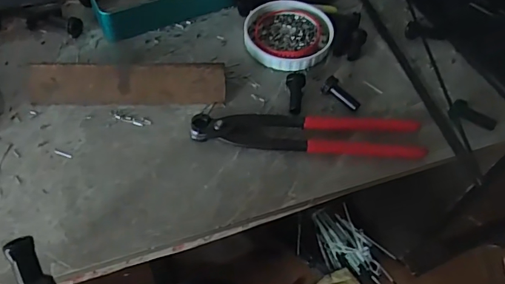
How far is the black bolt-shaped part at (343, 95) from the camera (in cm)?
41.4
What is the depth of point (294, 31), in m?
0.449
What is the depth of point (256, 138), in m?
0.382
